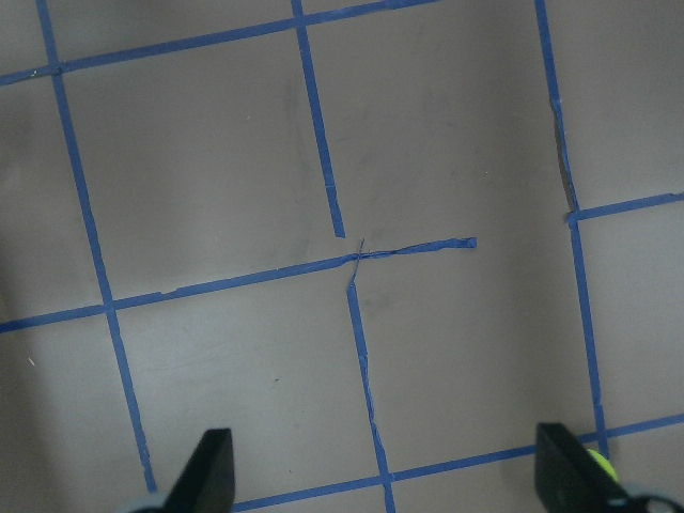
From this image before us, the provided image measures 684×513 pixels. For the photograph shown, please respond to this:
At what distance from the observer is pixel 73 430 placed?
51.3 centimetres

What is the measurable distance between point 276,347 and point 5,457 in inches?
12.03

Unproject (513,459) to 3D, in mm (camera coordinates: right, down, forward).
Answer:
(184, 216, 535)

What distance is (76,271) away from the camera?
1.633 feet

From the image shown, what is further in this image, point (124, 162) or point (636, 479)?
point (636, 479)

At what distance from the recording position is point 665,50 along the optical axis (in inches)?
19.50

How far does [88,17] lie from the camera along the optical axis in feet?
1.556

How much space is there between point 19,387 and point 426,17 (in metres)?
0.555

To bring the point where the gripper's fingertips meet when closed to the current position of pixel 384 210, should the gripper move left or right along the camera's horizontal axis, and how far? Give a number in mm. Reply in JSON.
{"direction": "right", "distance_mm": 29}

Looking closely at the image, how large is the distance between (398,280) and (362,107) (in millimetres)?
177

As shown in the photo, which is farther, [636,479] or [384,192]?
[636,479]

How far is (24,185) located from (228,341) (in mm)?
253

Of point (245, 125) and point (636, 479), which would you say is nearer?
point (245, 125)

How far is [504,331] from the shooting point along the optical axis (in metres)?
0.520

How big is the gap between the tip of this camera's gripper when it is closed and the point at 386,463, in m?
0.404

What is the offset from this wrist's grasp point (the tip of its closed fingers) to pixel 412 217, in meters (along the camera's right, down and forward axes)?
(0.057, -0.099, 0.344)

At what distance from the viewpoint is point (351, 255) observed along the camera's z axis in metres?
0.506

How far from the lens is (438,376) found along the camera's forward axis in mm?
522

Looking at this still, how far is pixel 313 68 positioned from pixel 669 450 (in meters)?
0.556

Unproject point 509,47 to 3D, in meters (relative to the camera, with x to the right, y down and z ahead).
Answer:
(0.164, -0.209, 0.490)

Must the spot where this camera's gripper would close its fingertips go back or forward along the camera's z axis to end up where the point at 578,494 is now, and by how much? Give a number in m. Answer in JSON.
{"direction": "back", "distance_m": 0.042}

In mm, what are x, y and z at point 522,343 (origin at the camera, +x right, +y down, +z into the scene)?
(188, 90, 522)

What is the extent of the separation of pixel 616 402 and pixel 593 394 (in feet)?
0.088

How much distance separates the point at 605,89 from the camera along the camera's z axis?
0.498 m

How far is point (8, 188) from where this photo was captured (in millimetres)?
487
